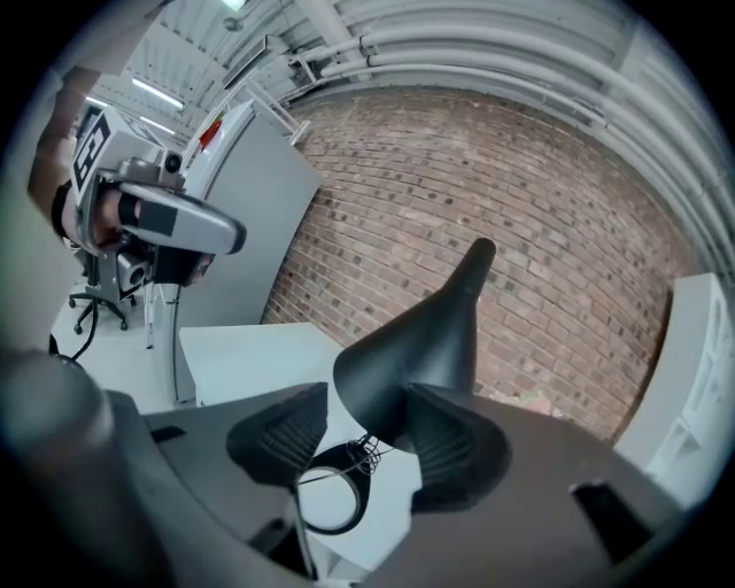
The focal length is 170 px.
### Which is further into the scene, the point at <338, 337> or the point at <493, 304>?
point at <338, 337>

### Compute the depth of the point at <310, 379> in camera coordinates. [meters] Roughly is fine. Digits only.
0.51

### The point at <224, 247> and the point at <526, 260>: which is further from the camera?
point at <526, 260>

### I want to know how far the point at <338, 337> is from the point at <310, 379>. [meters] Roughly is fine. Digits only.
0.32

